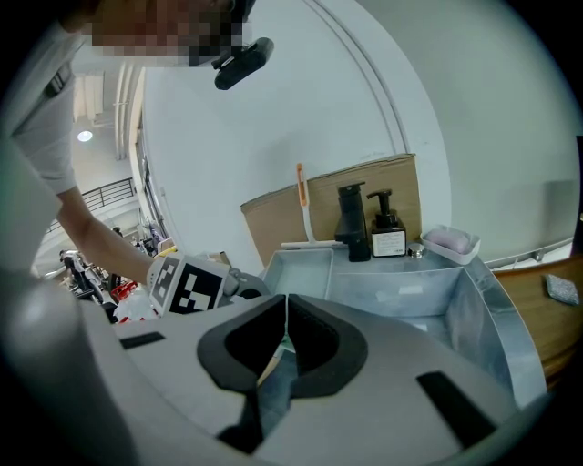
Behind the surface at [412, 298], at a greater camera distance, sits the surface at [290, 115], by 0.137 metres.
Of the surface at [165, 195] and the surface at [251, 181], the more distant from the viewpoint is the surface at [165, 195].
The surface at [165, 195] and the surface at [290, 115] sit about 1.584 metres from each other.
